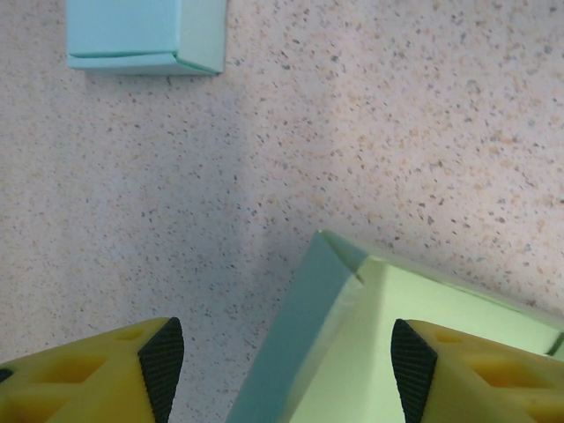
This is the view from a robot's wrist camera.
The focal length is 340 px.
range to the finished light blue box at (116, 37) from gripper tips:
22 centimeters.
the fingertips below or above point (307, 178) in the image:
Below.
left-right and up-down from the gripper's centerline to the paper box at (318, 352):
Right: 1 centimeter and down: 1 centimeter.
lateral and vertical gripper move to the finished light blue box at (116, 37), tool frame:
Go 11 centimeters left and 7 centimeters up.
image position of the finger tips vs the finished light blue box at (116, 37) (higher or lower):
Lower.
